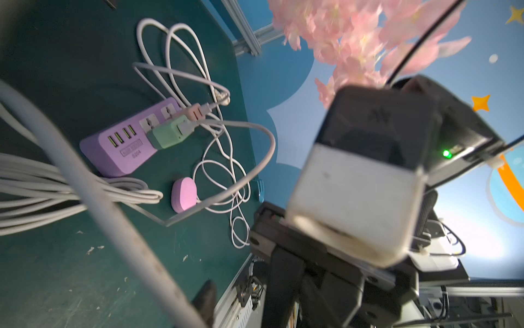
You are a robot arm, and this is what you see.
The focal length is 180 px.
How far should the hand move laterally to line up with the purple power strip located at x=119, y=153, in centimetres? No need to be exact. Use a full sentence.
Centering the tool tip on the purple power strip located at x=119, y=153 calls for a sideways translation of 16 cm left.
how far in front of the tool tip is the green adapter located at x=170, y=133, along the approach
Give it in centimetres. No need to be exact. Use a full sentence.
The gripper's remaining advance to be level with the green adapter located at x=170, y=133 is 17 cm.
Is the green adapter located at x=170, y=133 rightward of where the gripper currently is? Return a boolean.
False
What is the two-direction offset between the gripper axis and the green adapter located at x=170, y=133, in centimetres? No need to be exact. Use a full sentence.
Aligning the claw with the green adapter located at x=170, y=133 in gripper coordinates takes 11 cm left and 3 cm up.
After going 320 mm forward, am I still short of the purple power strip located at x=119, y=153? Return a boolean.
False
